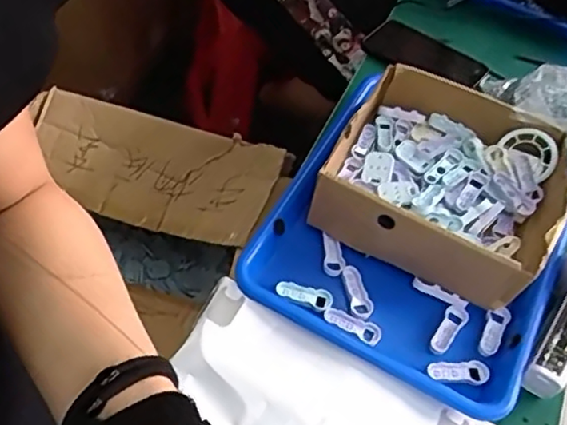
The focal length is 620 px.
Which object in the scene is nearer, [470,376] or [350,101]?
[470,376]

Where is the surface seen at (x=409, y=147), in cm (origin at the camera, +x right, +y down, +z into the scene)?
(13.2, -6.9, 67.9)

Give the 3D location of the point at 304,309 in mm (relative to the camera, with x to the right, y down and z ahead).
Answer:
(18, 86, 555)

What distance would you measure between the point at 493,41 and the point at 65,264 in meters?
0.716

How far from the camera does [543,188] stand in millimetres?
643

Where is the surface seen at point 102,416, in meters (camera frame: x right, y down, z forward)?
(-0.075, 0.085, 0.253)

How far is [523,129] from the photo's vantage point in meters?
0.650

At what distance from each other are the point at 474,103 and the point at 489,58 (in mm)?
199

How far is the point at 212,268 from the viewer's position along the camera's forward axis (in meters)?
1.093

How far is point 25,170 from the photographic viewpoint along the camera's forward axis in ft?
1.052

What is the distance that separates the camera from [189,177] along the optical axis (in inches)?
37.56

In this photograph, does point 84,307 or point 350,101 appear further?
point 350,101

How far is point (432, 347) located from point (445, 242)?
0.096 metres

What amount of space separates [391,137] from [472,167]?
89 millimetres

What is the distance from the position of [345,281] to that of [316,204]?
0.077m

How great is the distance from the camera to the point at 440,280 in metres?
0.579

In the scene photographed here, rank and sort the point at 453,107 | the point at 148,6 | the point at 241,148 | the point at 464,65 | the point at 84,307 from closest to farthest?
the point at 84,307, the point at 453,107, the point at 464,65, the point at 241,148, the point at 148,6

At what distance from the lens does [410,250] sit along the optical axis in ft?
1.856

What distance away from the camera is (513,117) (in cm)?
65.1

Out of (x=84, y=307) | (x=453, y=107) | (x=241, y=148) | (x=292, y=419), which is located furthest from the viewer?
(x=241, y=148)

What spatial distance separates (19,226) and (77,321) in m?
0.060

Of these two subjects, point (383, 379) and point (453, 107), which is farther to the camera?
point (453, 107)

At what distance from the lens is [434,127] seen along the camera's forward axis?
0.693 m
